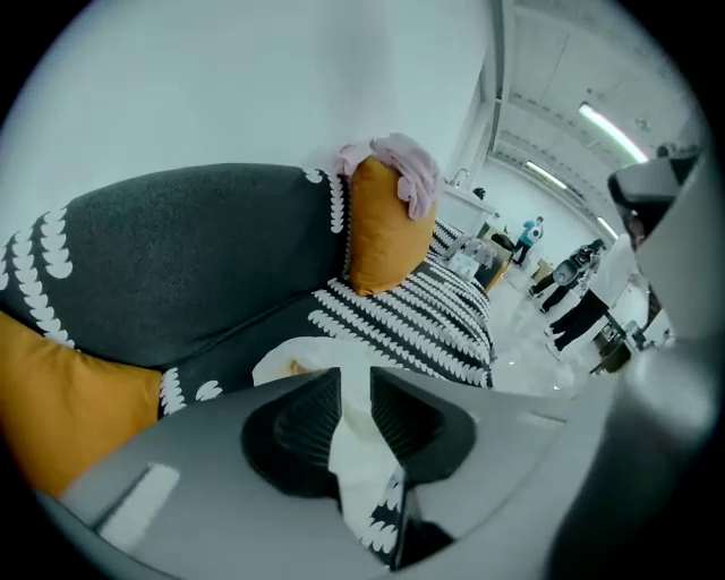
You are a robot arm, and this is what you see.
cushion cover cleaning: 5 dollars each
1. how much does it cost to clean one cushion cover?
it costs 5 dollars to clean one cushion cover.
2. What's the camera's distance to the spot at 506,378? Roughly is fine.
85 cm
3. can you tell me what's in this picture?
a fisheye view from a gripper shows a dark patterned sofa with orange cushions and a crumpled pink cloth, with a few people standing in a bright room behind it.
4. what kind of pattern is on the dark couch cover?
it has rows of white, leaf-like shapes forming stripes.
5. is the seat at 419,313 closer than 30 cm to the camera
no
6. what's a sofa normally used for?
sitting or lounging
